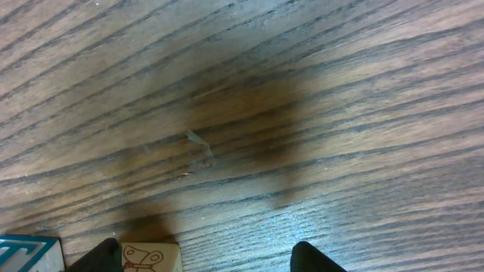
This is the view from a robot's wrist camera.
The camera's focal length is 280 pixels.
<question>Would the drawn-on cube at (152, 260) be in the half of this photo touching the neighbouring image if the neighbour went on the left?</question>
<answer>yes</answer>
<question>Starting at the drawn-on cube at (152, 260) and applying the offset to the teal-lettered whitish cube at (16, 263) twice, on which side of the teal-lettered whitish cube at (16, 263) do you land, left or right?</question>
<answer>left</answer>
<question>Relative to the gripper in the camera image, which side does the teal-lettered whitish cube at (16, 263) leave unoccupied, right or left?</question>
<answer>right</answer>
